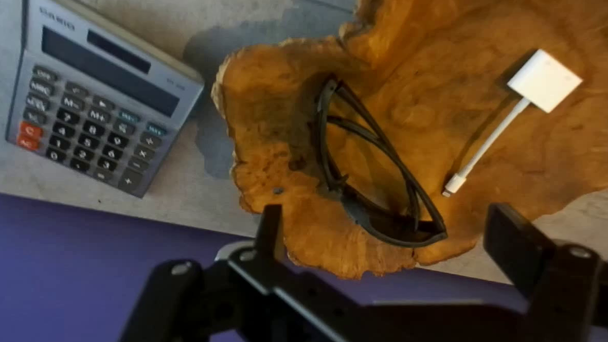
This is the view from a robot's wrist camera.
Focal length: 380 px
> How much distance separates the camera from the surface at (x=422, y=322)? I need it in m. No need to be exact.
0.09 meters
> How much distance separates the camera from the surface at (x=531, y=63)? I need it in m. No need to be exact.
0.23 meters
> How much distance separates the camera from the surface at (x=554, y=327)? I need it in m. No need to be exact.
0.08 meters
> How much distance separates the camera from the surface at (x=516, y=49)? I need it in m. No need to be exact.
0.23 meters
> How much distance separates the camera from the surface at (x=190, y=210)? I need it in m. No need to be exact.
0.35 meters
> How much distance separates the camera from the surface at (x=55, y=273)? I need it in m. No need to be exact.
0.34 meters
> So how far away from us is the surface at (x=492, y=217) in this picture? I need it in m. No need to be exact.
0.15 meters
